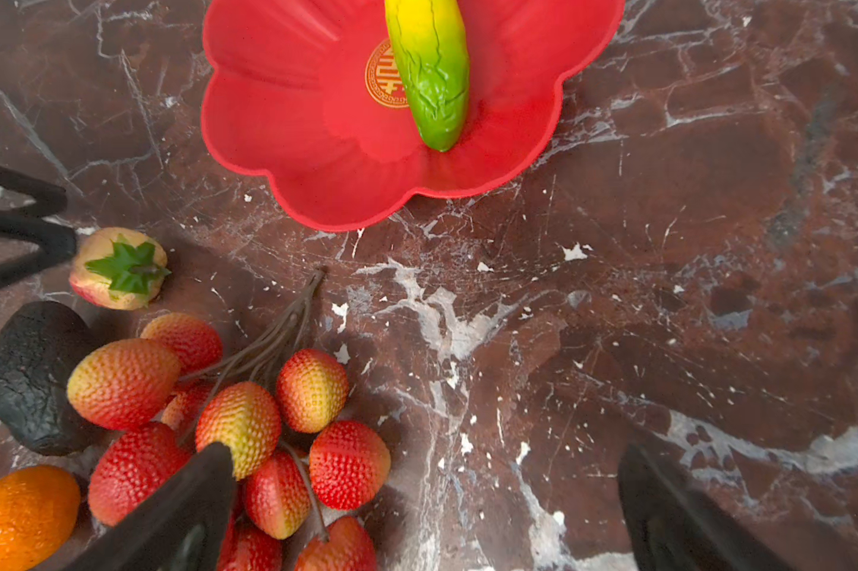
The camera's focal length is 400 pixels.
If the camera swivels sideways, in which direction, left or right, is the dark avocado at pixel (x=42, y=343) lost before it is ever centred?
Right.
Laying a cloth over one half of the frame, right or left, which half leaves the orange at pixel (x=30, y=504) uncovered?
Right.
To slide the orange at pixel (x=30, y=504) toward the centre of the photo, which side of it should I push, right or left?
Left.
